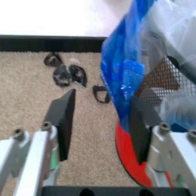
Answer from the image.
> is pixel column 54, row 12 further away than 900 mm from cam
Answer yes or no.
no
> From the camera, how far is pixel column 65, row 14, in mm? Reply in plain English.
Pixel column 65, row 14 sits 408 mm from the camera.
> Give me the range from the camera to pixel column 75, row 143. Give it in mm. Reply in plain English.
The camera is separated from pixel column 75, row 143 by 348 mm.
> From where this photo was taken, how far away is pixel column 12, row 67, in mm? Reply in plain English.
From the lens, pixel column 12, row 67 is about 416 mm away.
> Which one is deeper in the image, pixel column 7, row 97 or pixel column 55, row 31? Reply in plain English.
Between pixel column 55, row 31 and pixel column 7, row 97, the one lying at greater depth is pixel column 55, row 31.
